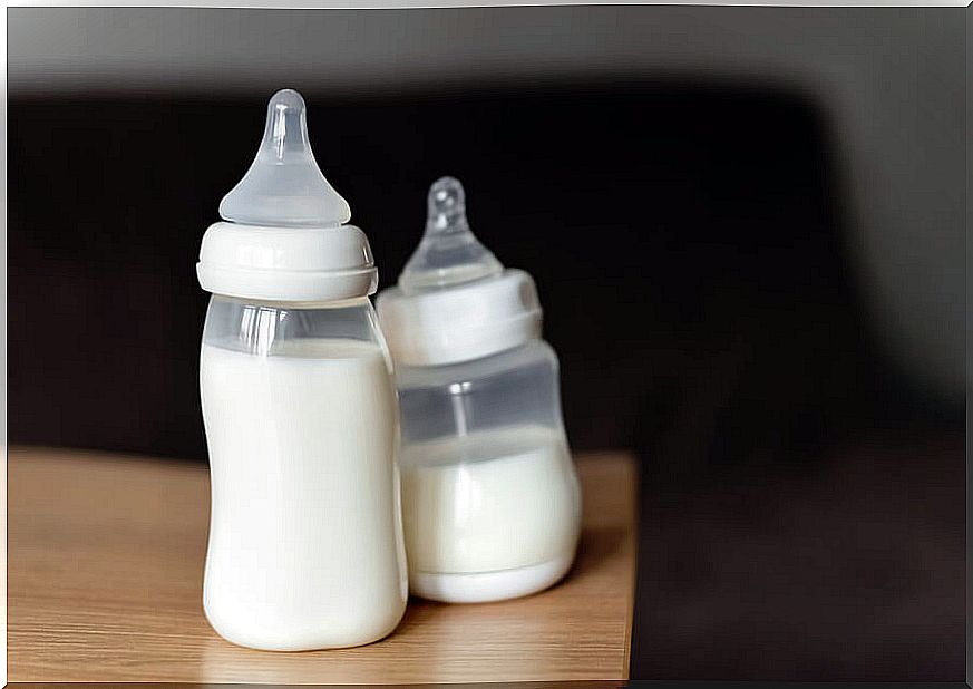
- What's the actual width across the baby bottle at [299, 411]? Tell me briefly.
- It's about 6.3 centimeters across.
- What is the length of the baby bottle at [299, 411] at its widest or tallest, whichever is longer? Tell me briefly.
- I make the baby bottle at [299, 411] about 18.3 centimeters.
